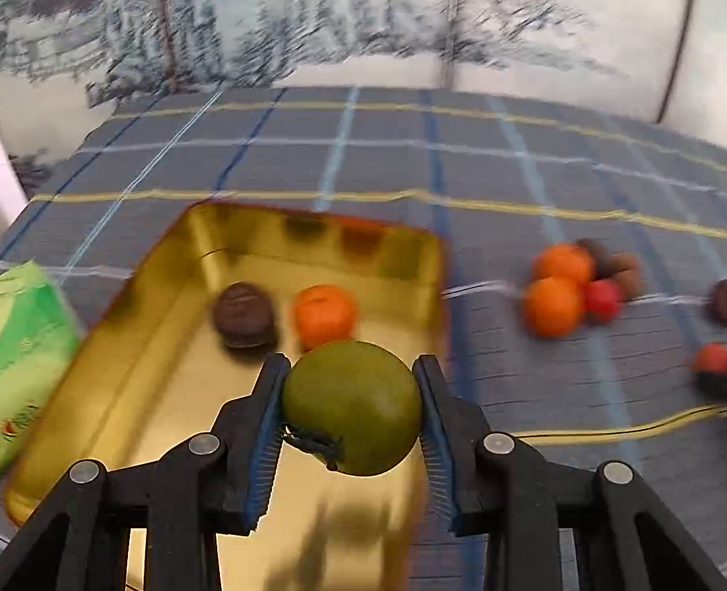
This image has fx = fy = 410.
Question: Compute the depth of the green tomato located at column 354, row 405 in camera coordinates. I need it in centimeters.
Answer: 9 cm

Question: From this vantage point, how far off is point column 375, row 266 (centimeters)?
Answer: 27 cm

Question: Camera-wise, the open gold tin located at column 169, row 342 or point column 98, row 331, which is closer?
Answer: point column 98, row 331

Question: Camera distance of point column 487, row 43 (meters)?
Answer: 0.60 m

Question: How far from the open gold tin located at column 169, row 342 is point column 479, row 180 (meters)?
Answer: 0.31 m

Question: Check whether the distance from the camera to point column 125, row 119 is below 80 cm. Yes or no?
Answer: yes

